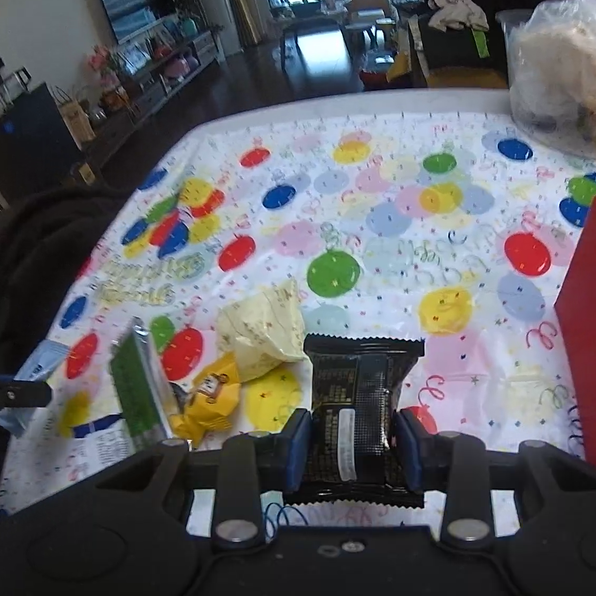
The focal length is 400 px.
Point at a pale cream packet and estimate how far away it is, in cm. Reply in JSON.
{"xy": [263, 331], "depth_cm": 24.7}
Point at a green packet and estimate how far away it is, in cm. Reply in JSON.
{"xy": [136, 389], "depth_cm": 24.4}
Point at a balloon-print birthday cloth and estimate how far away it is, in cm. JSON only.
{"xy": [389, 220], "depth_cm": 35.6}
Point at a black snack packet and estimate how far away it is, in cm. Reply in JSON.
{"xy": [358, 405], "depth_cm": 13.6}
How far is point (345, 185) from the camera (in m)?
0.400
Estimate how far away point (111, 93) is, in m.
2.098
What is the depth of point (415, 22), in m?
1.439
